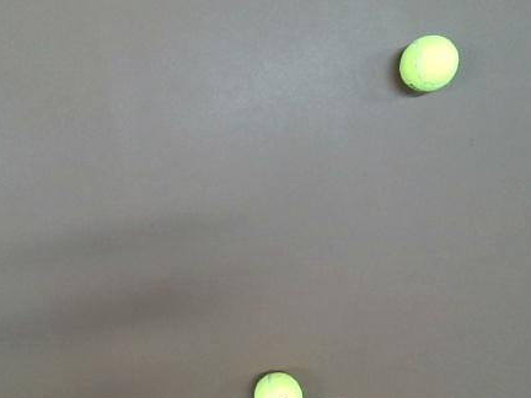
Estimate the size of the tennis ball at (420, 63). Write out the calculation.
Real size ≈ 6.5 cm
Edges: (400, 63), (457, 63)
Size in pixels = 457 − 400 = 57 px
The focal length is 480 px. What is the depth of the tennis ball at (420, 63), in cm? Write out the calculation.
Depth = focal length × real size ÷ size in pixels = 480 × 6.5 ÷ 57 = 54.7 cm
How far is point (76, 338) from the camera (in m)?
0.697
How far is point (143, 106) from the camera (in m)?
0.628
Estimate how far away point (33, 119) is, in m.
0.633
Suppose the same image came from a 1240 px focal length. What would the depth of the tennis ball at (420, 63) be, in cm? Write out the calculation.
Depth = focal length × real size ÷ size in pixels = 1240 × 6.5 ÷ 57 = 141.4 cm
